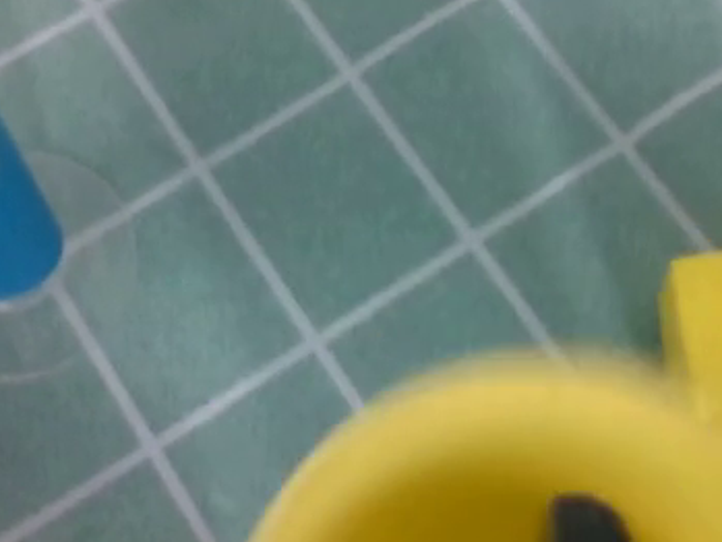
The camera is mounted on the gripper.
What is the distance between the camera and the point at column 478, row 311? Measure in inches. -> 11.2 inches
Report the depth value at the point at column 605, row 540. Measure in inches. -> 4.0 inches
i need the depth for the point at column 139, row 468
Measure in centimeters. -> 27.6 centimeters
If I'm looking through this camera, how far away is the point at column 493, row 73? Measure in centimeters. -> 30.0 centimeters
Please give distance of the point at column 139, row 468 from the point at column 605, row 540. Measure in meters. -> 0.188 meters
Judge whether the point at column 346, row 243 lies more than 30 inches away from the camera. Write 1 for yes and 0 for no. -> 0
